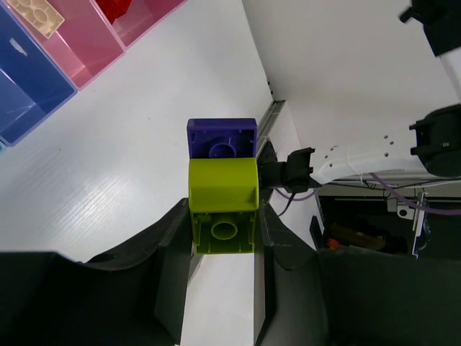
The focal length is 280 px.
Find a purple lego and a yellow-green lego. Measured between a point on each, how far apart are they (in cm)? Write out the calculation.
Purple lego: at (215, 138), depth: about 13.6 cm
Yellow-green lego: at (223, 184), depth: about 12.7 cm
Offset across the image: about 2.2 cm
Depth offset = 13.6 - 12.7 = 0.9 cm
Straight-line distance = sqrt(offset across the image^2 + depth offset^2) = sqrt(2.2^2 + 0.9^2) = 2.4 cm
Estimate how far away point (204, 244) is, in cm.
14.3
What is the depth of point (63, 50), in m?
0.301
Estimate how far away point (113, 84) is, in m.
0.357
